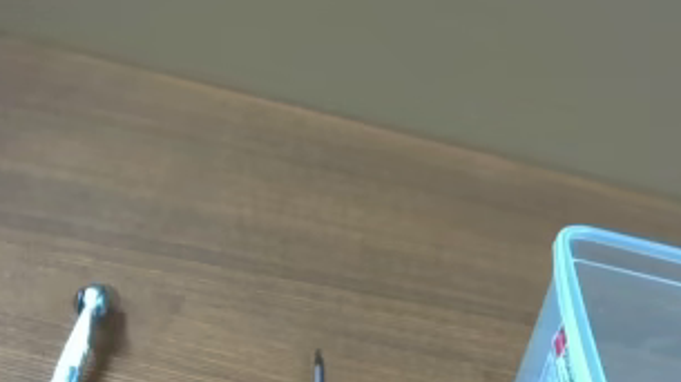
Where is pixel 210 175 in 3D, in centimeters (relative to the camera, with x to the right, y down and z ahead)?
(-8.6, -1.0, 48.9)

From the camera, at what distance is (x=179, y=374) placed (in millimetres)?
331

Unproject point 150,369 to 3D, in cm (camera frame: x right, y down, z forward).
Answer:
(-8.6, 8.2, 33.1)

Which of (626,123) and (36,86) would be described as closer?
(36,86)

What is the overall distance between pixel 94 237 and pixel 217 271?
7.0 cm

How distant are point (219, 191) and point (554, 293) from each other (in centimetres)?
24.7

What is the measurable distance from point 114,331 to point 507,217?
298 millimetres

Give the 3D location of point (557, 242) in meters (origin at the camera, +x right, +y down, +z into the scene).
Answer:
(0.095, 0.023, 0.312)

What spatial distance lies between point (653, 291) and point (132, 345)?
245 mm

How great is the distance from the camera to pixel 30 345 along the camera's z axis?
12.91 inches

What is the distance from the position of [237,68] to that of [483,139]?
21.5cm

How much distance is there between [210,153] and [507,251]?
217 mm

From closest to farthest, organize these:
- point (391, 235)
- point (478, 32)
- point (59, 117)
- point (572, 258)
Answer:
1. point (572, 258)
2. point (391, 235)
3. point (59, 117)
4. point (478, 32)

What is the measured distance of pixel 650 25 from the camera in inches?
21.94

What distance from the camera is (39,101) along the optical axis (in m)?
0.526

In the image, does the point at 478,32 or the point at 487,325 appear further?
the point at 478,32

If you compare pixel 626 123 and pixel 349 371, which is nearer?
pixel 349 371

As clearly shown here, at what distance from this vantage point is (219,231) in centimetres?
43.7

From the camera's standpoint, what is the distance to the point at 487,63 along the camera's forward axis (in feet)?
1.923

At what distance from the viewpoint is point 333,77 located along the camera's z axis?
605 millimetres

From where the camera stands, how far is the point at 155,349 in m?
0.342

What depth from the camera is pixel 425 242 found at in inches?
18.68

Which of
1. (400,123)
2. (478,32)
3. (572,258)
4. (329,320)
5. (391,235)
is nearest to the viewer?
(572,258)
